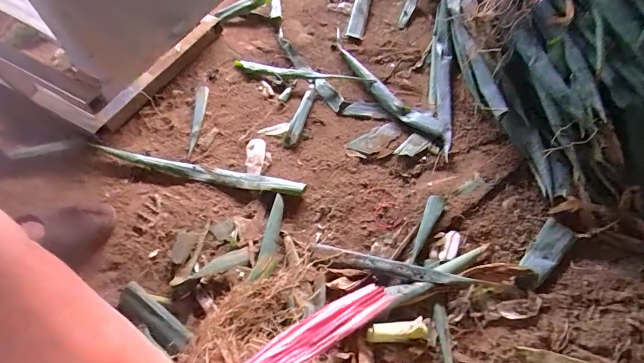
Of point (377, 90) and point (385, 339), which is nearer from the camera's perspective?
point (385, 339)

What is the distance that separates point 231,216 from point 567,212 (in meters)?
0.42

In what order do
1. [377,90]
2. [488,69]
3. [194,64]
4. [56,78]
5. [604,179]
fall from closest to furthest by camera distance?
[56,78], [604,179], [488,69], [377,90], [194,64]

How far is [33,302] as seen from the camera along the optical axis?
0.20 m

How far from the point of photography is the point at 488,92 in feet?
1.69

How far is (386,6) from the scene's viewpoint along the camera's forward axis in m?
0.73

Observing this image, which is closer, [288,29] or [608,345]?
[608,345]

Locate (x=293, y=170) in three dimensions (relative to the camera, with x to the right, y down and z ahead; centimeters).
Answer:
(-4.1, -1.6, 53.6)

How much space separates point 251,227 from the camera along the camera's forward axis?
19.06 inches

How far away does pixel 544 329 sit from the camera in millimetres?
394

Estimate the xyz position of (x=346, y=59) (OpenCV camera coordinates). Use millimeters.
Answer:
(43, -209, 647)

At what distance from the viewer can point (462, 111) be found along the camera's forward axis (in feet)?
1.89

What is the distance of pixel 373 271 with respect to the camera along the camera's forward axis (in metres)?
0.43

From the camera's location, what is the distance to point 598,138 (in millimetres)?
443

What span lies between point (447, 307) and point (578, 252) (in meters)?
0.17

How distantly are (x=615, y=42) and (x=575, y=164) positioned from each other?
149mm

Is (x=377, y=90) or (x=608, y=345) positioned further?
(x=377, y=90)

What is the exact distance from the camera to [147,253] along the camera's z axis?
1.563 ft

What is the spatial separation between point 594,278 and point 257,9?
68.0 centimetres

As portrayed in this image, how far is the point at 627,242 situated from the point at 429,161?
0.794ft

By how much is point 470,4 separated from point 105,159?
595 mm

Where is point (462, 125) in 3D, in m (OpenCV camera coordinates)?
(0.210, -0.083, 0.564)

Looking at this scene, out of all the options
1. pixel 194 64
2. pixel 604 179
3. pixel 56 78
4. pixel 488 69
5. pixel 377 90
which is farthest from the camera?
pixel 194 64
